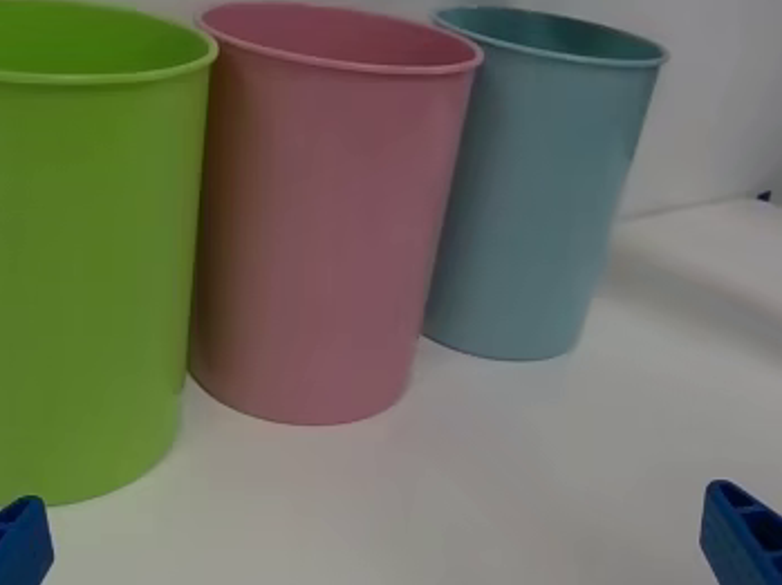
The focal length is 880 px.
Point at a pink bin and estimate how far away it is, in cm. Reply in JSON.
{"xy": [326, 169], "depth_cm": 44.7}
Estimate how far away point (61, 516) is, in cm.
42.2
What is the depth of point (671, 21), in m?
0.828
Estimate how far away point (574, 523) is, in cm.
46.6
